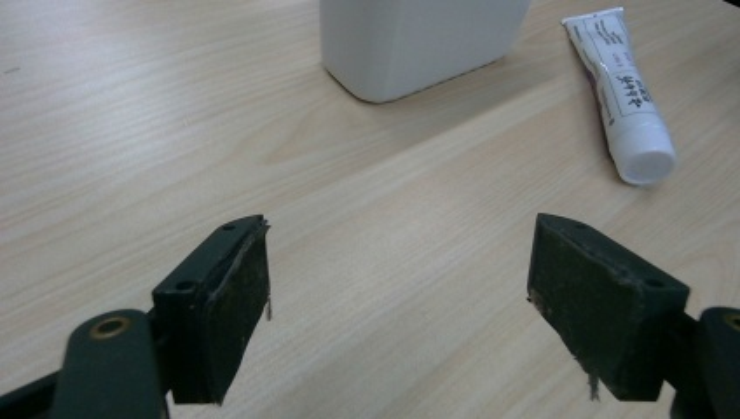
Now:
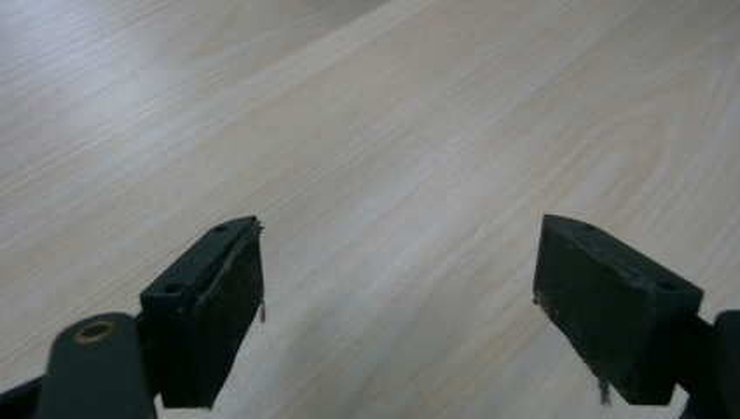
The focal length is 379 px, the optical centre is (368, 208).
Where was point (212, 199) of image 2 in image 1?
[279, 324]
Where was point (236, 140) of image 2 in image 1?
[305, 260]
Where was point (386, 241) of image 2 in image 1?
[449, 396]
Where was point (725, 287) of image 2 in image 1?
out of view
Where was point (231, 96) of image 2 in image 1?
[301, 210]
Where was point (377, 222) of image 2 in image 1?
[441, 373]
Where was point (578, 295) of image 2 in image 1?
on the gripper
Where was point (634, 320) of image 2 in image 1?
on the gripper
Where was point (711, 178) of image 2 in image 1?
out of view
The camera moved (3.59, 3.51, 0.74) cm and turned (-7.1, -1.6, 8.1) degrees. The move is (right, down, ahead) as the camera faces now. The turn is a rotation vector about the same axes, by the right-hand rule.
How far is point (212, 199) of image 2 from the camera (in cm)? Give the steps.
Same point in image 1: (279, 324)
Lens distortion: small
Corrected for the turn = (279, 324) rotated by (7.1, 1.6, -8.1) degrees = (306, 284)
Shift in x = 306 − 212 = 94 px
Pixels from centre = 306 − 368 = -62 px
Depth = (focal length × move right − pixels from centre × move ahead) ÷ shift = (379 × 3.59 − (-62) × 0.74) ÷ 94 = (1360.61 − (-45.88)) ÷ 94 = 1406.49 ÷ 94 = 15.0 cm
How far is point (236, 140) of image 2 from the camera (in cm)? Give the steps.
Same point in image 1: (305, 260)
Lens distortion: small
Corrected for the turn = (305, 260) rotated by (7.1, 1.6, -8.1) degrees = (321, 220)
Shift in x = 321 − 236 = 85 px
Pixels from centre = 321 − 368 = -47 px
Depth = (focal length × move right − pixels from centre × move ahead) ÷ shift = (379 × 3.59 − (-47) × 0.74) ÷ 85 = (1360.61 − (-34.78)) ÷ 85 = 1395.39 ÷ 85 = 16.4 cm
